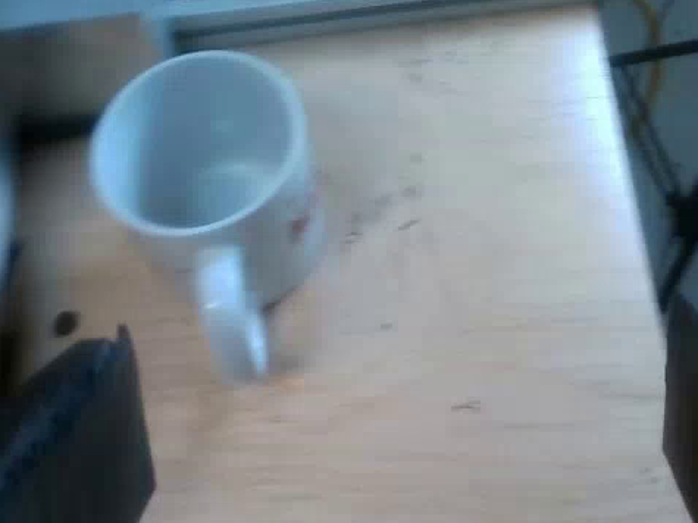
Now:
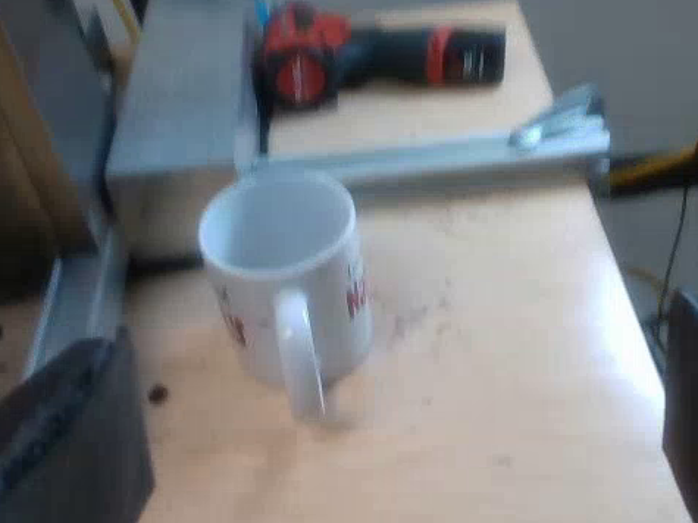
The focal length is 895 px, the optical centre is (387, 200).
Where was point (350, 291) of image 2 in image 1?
[293, 220]
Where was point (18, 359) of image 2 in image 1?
out of view
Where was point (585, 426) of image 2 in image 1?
[572, 356]
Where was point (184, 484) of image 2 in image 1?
hidden
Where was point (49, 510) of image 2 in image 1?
on the gripper
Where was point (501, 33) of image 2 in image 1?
out of view
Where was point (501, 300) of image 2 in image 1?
[477, 182]
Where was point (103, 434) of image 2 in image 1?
on the gripper
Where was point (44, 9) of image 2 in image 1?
out of view
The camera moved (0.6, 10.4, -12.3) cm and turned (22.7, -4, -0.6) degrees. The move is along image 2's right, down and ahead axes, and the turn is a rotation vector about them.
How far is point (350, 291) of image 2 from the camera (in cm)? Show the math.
Match in image 1: (293, 220)
Lens distortion: small
Without the rotation = (293, 220) rotated by (-22.7, 4, 0.6) degrees = (349, 596)
Disparity in y = 596 - 291 = 305 px
Pixels from centre = 596 - 200 = 396 px
Depth = (focal length * move down - pixels from centre * move ahead) / disparity = (895 * 10.4 - 396 * (-12.3)) / 305 = (9308 - (-4870.8)) / 305 = 14178.8 / 305 = 46.5 cm
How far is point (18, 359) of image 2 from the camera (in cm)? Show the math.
Match in image 1: out of view, so can't triangulate
Estimated depth ~ 46.6 cm
